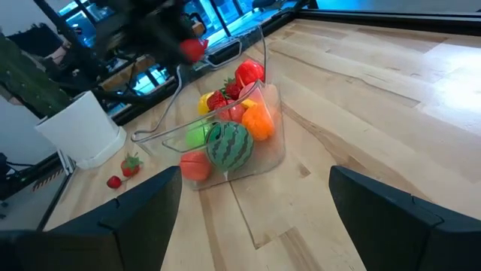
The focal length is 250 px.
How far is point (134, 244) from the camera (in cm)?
6.5
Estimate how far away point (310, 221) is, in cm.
22.5
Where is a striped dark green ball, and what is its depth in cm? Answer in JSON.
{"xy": [228, 147], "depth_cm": 28.7}
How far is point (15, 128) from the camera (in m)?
2.299
